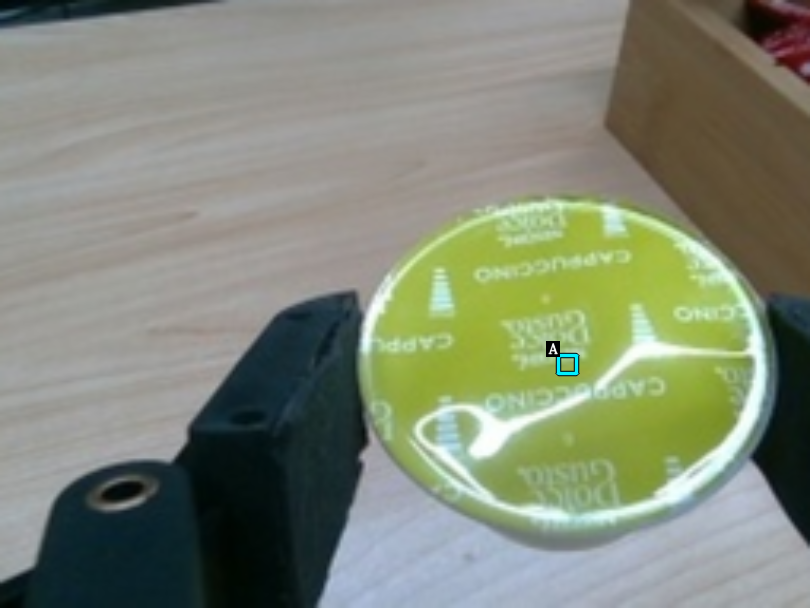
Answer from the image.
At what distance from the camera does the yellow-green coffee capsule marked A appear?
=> 8.5 centimetres
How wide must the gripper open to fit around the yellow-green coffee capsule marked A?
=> 4.6 centimetres
